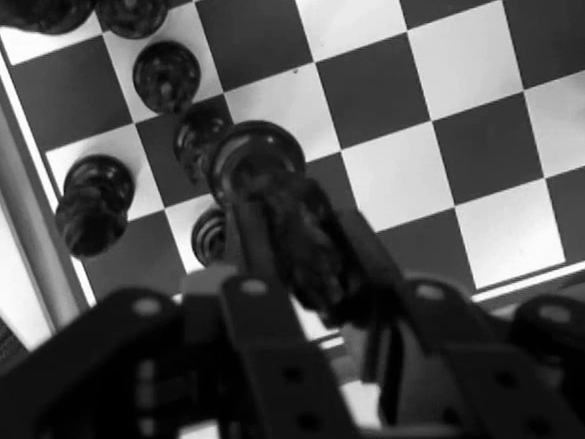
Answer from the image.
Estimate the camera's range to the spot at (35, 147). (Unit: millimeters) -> 294
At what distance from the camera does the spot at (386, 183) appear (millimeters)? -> 323
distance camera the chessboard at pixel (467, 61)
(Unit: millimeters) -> 315
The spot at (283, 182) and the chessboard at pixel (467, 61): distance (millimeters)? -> 159
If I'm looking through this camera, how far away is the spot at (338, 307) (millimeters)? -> 159
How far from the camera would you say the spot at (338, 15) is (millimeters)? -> 301
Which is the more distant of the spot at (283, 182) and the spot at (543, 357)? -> spot at (283, 182)
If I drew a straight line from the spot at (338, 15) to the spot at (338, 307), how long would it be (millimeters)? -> 176
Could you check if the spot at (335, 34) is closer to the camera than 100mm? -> nope
